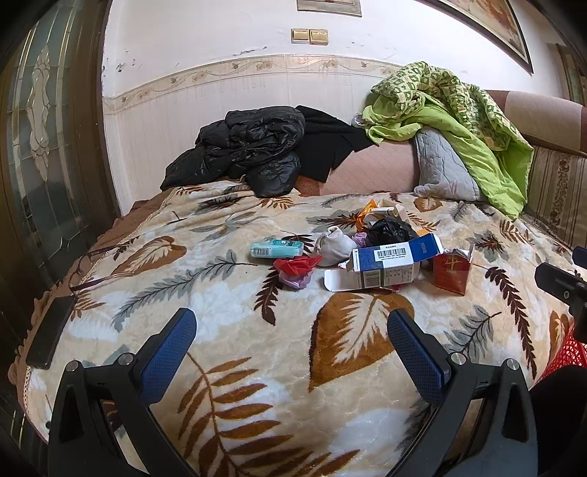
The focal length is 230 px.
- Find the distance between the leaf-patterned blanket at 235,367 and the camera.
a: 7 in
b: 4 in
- a
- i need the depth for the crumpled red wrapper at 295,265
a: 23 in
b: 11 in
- b
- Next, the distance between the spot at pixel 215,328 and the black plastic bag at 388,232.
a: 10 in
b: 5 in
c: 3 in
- a
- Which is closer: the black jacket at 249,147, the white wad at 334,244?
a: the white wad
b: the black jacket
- a
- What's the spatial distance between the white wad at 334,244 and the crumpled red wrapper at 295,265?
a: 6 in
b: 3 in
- b
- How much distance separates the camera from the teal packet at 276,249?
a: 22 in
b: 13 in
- b
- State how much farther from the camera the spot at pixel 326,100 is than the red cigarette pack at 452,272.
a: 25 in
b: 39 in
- a
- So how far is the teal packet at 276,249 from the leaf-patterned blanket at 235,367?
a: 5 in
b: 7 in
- b
